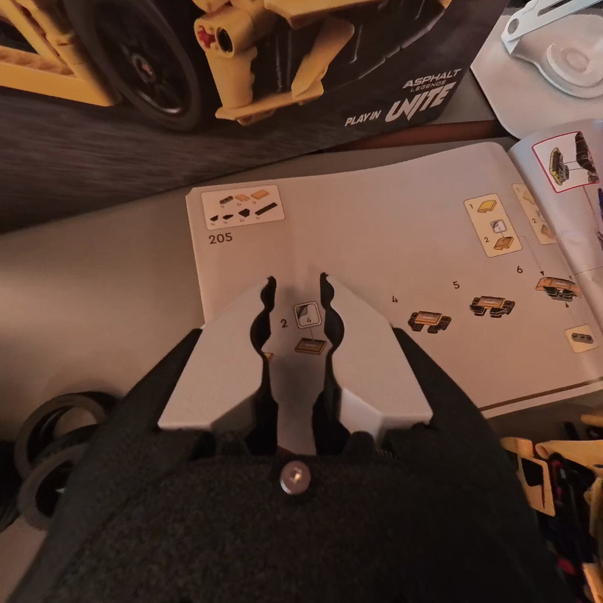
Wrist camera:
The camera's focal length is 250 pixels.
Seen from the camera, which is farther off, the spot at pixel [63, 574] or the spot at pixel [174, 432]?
the spot at pixel [174, 432]
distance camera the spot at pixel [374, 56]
15.0 centimeters
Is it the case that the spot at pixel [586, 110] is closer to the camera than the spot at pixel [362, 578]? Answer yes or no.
no
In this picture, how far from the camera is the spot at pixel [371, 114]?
18.8 centimeters
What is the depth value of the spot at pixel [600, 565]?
10.4 centimeters
